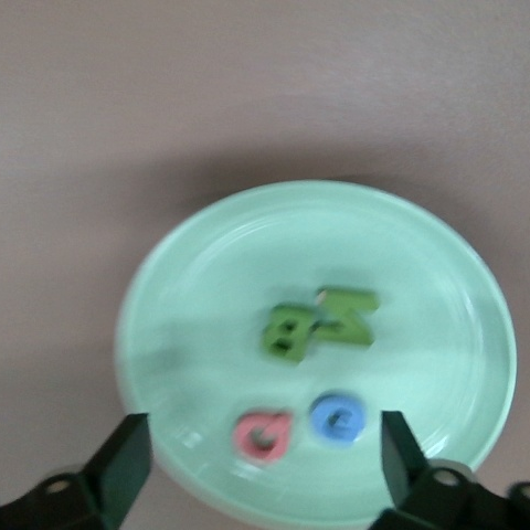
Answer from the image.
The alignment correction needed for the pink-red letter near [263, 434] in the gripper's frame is 1 cm left and 5 cm down.
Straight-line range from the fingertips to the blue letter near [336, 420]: 9 cm.
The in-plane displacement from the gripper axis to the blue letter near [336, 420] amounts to 4 cm right and 4 cm down.
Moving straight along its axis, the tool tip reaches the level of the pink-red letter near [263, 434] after 8 cm.
